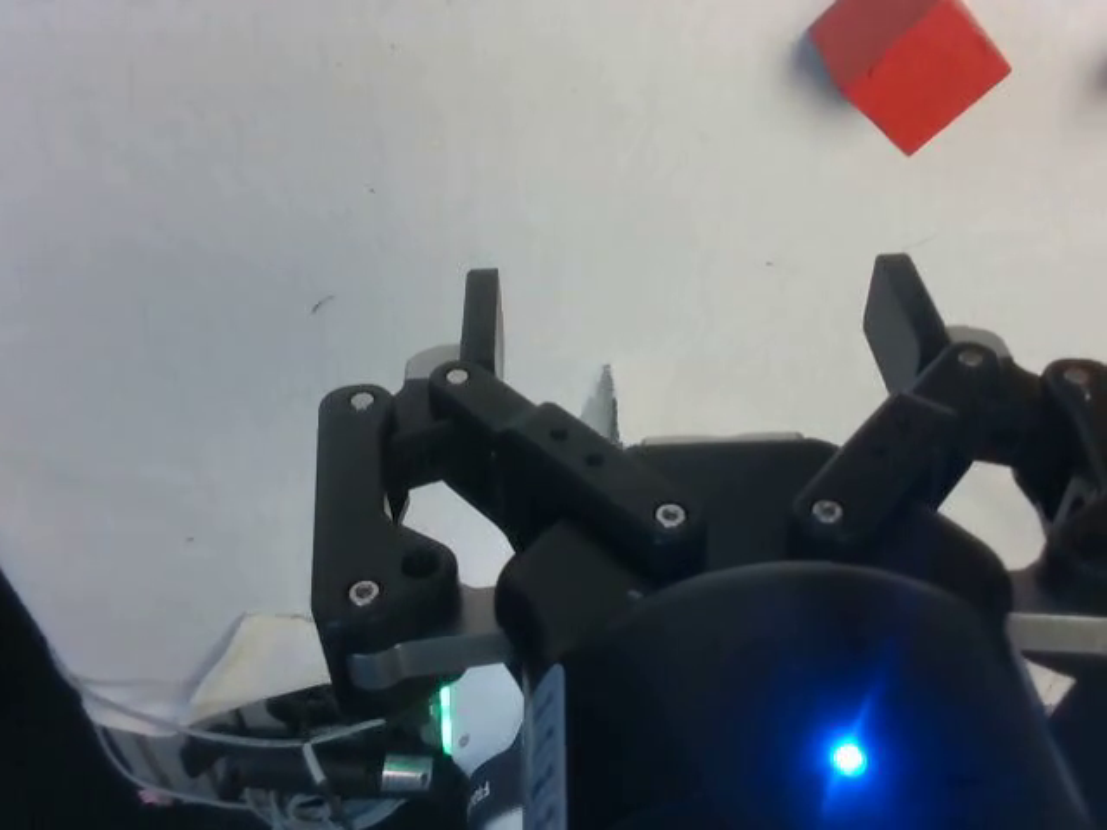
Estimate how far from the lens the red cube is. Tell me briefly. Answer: Close to 40.2 centimeters.
